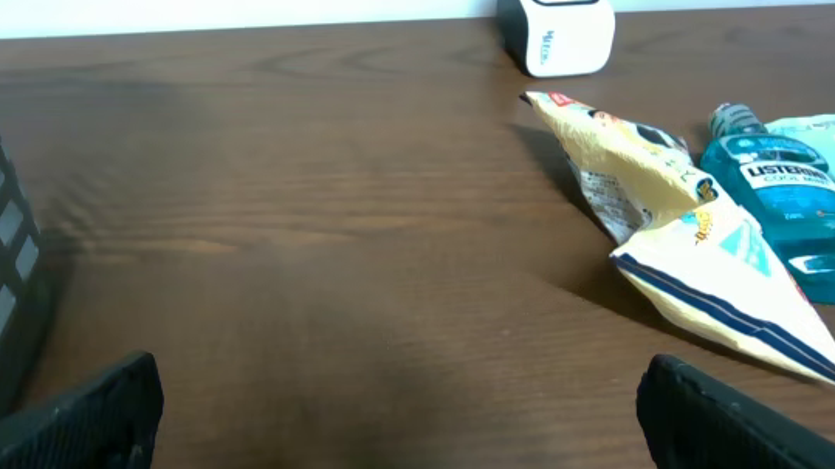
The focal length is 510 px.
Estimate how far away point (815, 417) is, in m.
0.239
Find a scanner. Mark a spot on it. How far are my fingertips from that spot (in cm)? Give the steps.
Where the fingertips would meet: pixel (391, 381), depth ≈ 9.5 cm
Scanner: pixel (556, 11), depth ≈ 45.3 cm
Ahead = object depth - fingertip depth = 45.3 - 9.5 = 35.8 cm
Right of the fingertips ≈ 14.6 cm
Down from the fingertips ≈ -20.8 cm
Total distance = √(ahead² + right² + down²) = √(35.8² + 14.6² + (-20.8)²) = 43.9 cm
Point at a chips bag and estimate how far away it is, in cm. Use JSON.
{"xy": [673, 219], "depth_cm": 25.9}
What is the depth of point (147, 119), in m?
0.420
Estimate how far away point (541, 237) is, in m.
0.326
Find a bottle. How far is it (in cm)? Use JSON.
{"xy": [797, 203], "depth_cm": 30.2}
